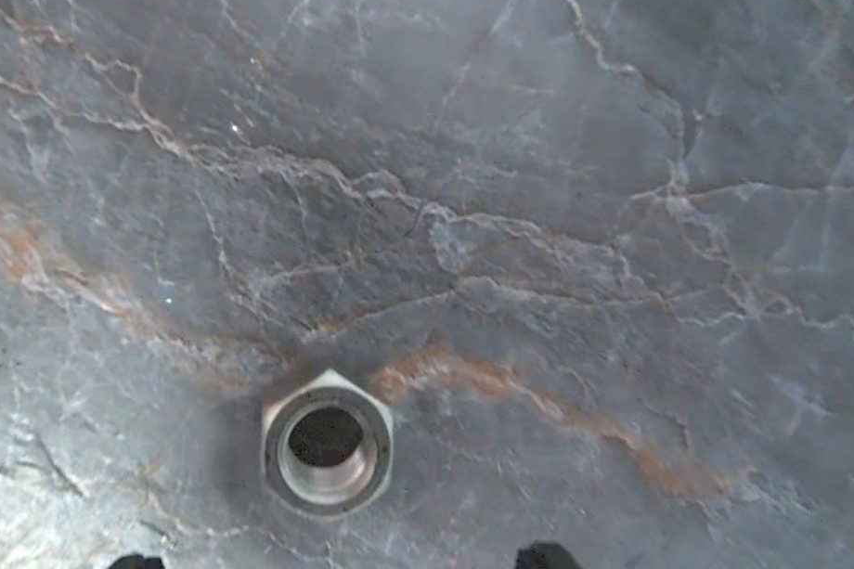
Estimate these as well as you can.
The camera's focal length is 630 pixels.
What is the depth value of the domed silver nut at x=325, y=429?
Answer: 4.7 inches
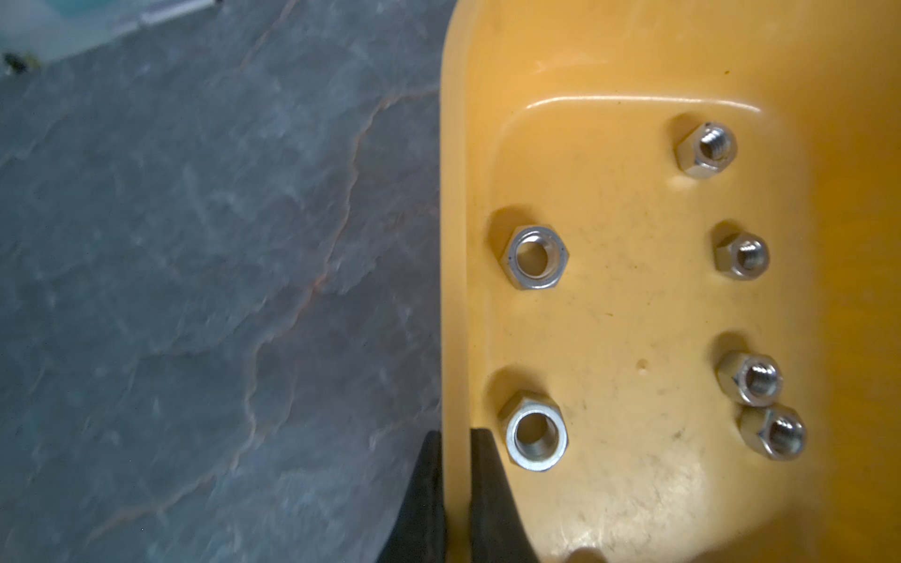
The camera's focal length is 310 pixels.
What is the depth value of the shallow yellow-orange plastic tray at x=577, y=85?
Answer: 5.2 inches
